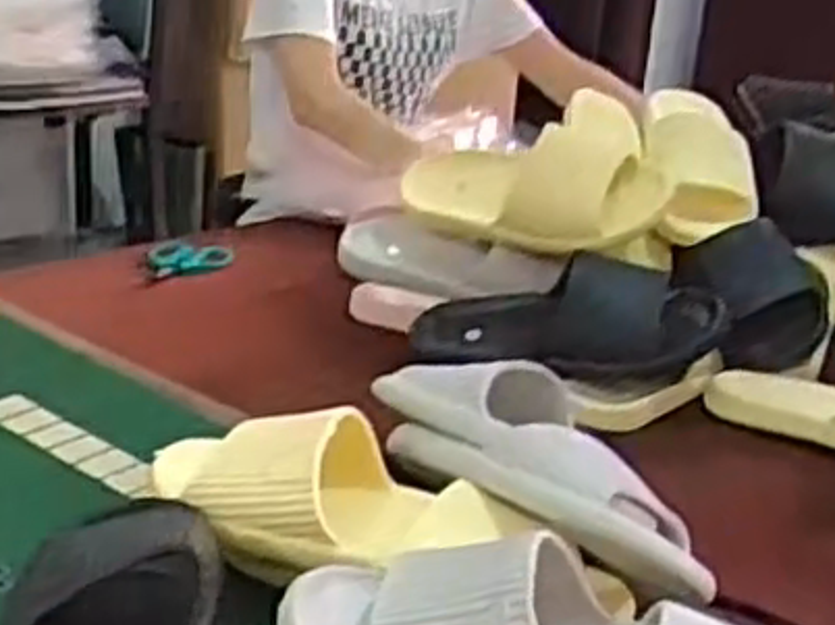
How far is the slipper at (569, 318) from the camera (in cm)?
111.9
